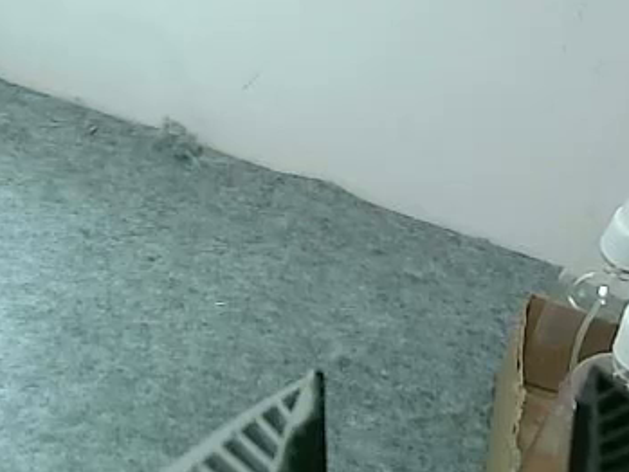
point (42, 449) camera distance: 0.36 m
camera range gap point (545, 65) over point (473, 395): 0.07 m
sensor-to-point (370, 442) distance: 0.39 m
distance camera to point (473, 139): 0.54 m
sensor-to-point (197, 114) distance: 0.61 m
